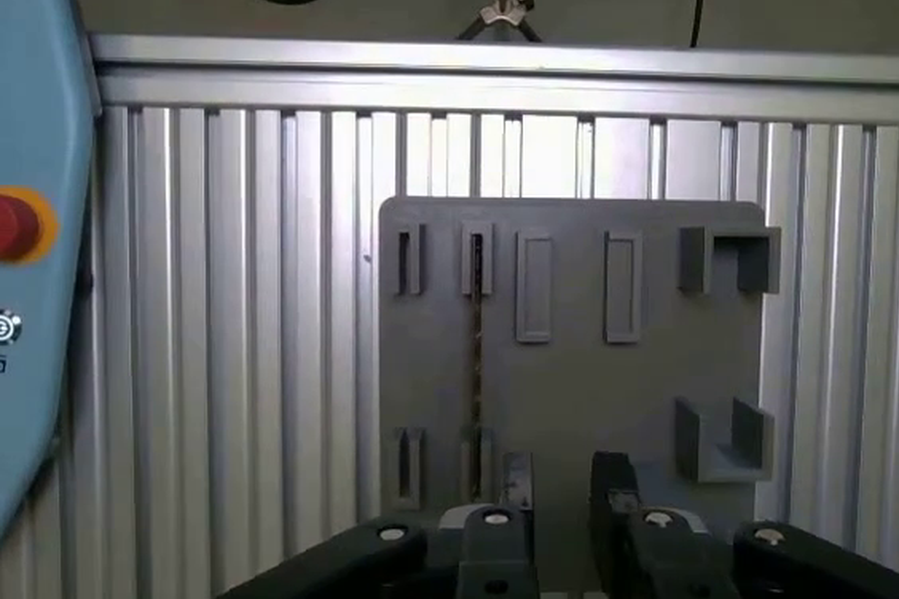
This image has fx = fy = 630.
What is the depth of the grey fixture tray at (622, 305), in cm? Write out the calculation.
True size ≈ 21.3 cm
Opposite edges: (574, 589), (579, 201)
Size in pixels = sqrt((579 - 574)^2 + (589 - 201)^2) = 388 px
Depth = focal length * true size / size in pixels = 630 * 21.3 / 388 = 34.6 cm
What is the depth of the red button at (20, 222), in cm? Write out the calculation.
True size ≈ 2.7 cm
Opposite edges: (20, 199), (20, 257)
Size in pixels = 257 - 199 = 58 px
Depth = focal length * true size / size in pixels = 630 * 2.7 / 58 = 29.3 cm
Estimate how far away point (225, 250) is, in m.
0.332
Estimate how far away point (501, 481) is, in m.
0.338
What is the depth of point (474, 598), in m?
0.086
